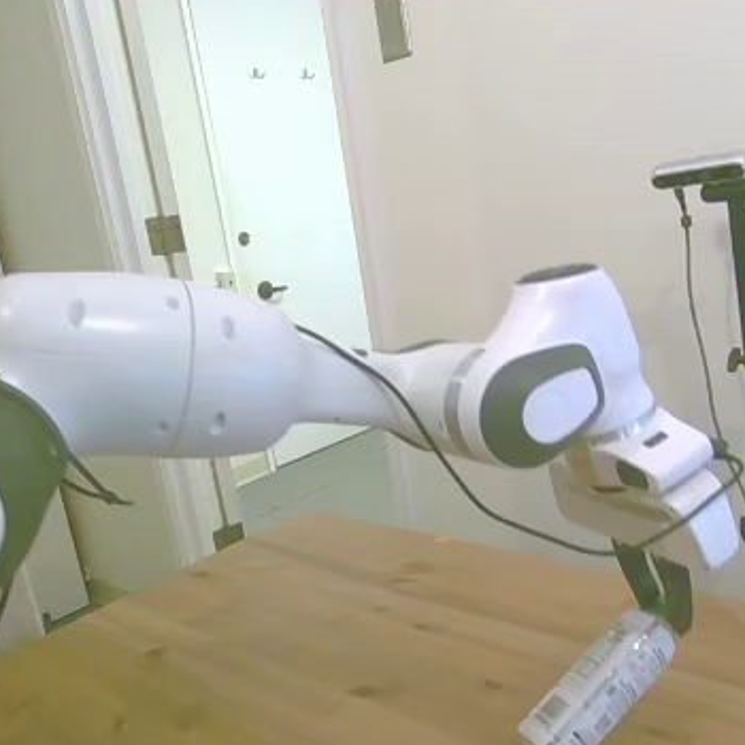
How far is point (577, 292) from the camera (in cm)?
64.3
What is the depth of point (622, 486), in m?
0.67
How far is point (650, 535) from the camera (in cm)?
70.4
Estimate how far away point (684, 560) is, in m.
0.68
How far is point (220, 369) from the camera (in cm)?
48.0
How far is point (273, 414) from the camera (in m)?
0.51
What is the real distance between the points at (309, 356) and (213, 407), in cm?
7.7
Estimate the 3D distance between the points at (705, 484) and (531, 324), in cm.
18.6
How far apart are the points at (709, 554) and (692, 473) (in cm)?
6.4
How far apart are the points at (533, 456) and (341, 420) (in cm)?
15.4
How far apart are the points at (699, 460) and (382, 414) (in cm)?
25.3
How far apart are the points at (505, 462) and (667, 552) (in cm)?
17.6
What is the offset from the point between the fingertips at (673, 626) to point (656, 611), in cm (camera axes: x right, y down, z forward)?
-1.5, -1.3, 0.4
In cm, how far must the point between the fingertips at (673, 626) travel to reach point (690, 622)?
2.3
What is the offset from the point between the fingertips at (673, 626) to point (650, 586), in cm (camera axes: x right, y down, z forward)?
-2.3, -3.8, -0.3
